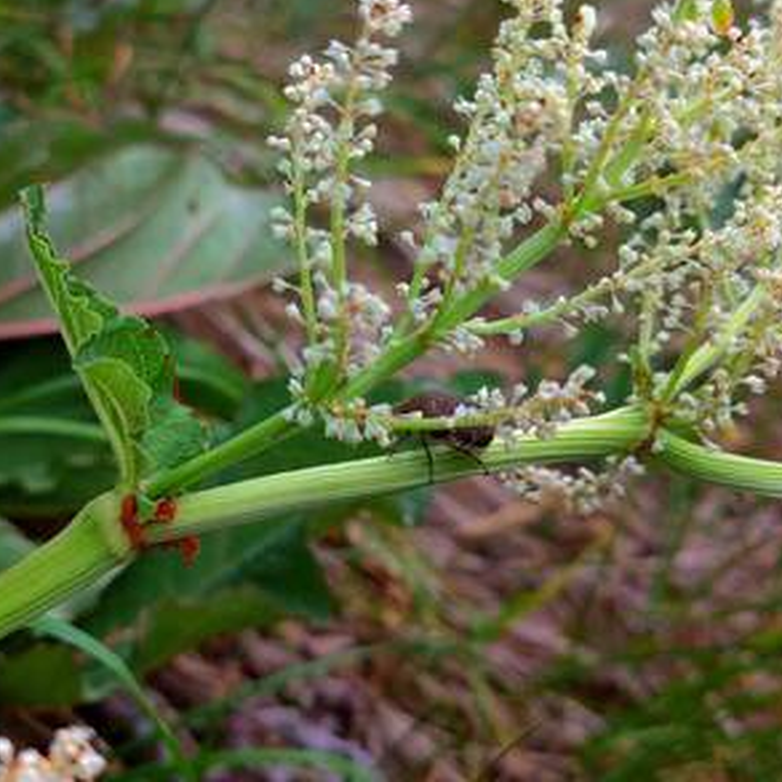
How much farther away does pixel (81, 244) sit than pixel (633, 140)? Answer in m. Digits only. -> 0.229
Looking at this photo, would you say pixel (28, 465) is nearer to the camera than pixel (342, 310)? Reply YES or NO. -> NO
How far is the small green leaflet at pixel (113, 364) from where the picture was taken? Answer in m. Digits only. -> 0.310
